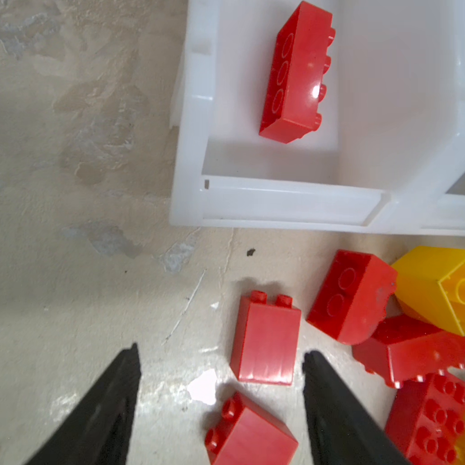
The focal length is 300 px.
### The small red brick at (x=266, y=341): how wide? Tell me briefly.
35 millimetres wide.

